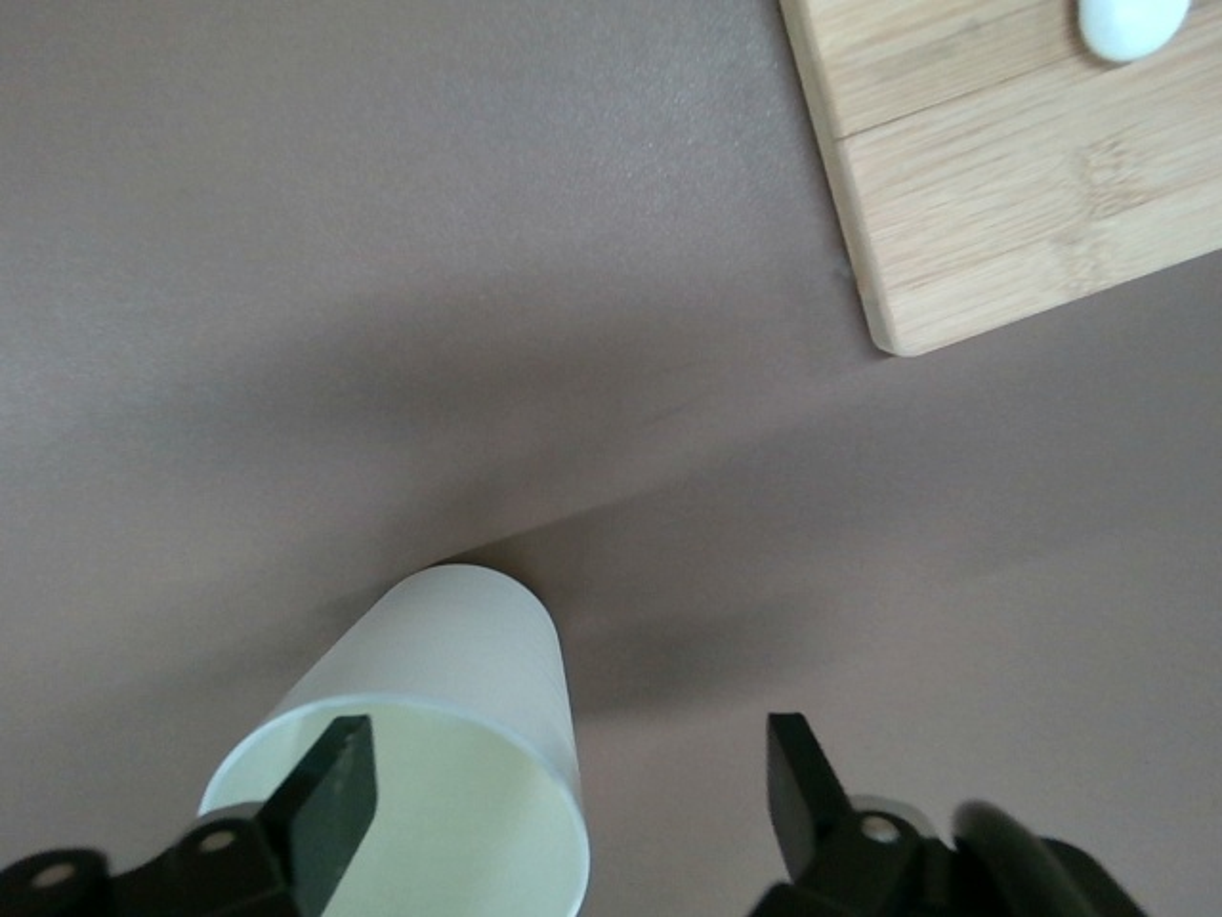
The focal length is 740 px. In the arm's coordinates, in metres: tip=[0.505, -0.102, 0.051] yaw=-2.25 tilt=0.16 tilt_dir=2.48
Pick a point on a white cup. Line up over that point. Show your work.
White cup: at (451, 663)
Going straight down, the gripper lands at: (566, 730)
Error right in the image ~ -0.023 m
Error up in the image ~ 0.022 m
Image right, in the arm's axes = (cos(yaw), sin(yaw)) = (cos(-2.25), sin(-2.25)) = (-0.628, -0.778)
Image up, in the arm's axes = (-sin(yaw), cos(yaw)) = (0.778, -0.628)
Move = error right * image right + error up * image up = -0.023 * (-0.628, -0.778) + 0.022 * (0.778, -0.628) = (0.032, 0.004) m
New position = tip + move = (0.505, -0.102) + (0.032, 0.004) = (0.537, -0.098) m
Length of the move = sqrt(0.032**2 + 0.004**2) = 0.032 m
Lined up before the move (within 0.02 m)? 0.032 >= 0.02, so no
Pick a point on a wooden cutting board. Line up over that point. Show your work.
Wooden cutting board: at (1016, 176)
Going straight down, the gripper lands at: (566, 730)
Error right in the image ~ 0.106 m
Error up in the image ~ 0.118 m
Image right, in the arm's axes = (cos(yaw), sin(yaw)) = (cos(-2.25), sin(-2.25)) = (-0.628, -0.778)
Image up, in the arm's axes = (-sin(yaw), cos(yaw)) = (0.778, -0.628)
Move = error right * image right + error up * image up = 0.106 * (-0.628, -0.778) + 0.118 * (0.778, -0.628) = (0.025, -0.157) m
New position = tip + move = (0.505, -0.102) + (0.025, -0.157) = (0.530, -0.259) m
Length of the move = sqrt(0.025**2 + (-0.157)**2) = 0.159 m
Lined up before the move (within 0.02 m)? 0.159 >= 0.02, so no
